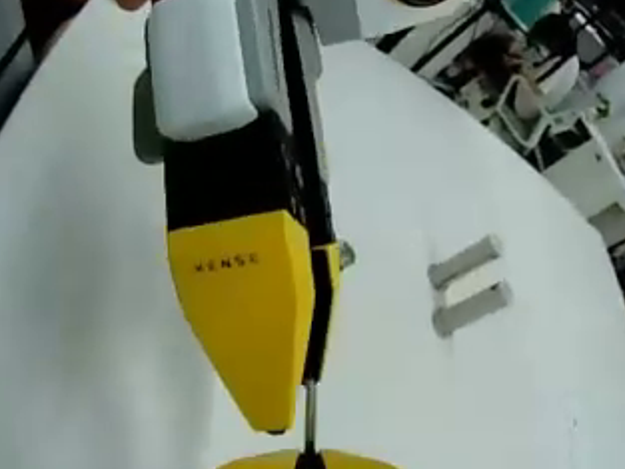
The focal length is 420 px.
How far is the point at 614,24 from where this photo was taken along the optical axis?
13.252 ft

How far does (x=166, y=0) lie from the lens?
0.263ft

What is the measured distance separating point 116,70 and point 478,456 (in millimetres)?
387

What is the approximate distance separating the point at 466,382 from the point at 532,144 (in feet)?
7.228

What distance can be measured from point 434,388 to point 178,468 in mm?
192

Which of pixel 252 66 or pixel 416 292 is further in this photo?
pixel 416 292

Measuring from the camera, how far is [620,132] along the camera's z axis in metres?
4.264

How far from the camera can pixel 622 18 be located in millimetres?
3910

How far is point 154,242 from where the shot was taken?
21.3 cm

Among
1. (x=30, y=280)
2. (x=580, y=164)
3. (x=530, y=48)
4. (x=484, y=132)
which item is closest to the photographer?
(x=30, y=280)

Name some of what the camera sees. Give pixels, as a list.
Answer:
- thin cotter pin (312, 414)

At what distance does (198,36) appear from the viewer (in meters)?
0.081

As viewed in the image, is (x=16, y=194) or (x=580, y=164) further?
(x=580, y=164)

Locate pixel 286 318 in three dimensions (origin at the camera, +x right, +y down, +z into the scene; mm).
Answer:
(-6, 18, 89)

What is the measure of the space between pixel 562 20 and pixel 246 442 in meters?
2.332

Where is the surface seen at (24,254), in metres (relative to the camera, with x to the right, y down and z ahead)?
(-0.134, 0.007, 0.166)

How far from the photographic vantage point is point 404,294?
314 mm

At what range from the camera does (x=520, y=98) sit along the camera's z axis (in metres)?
2.030
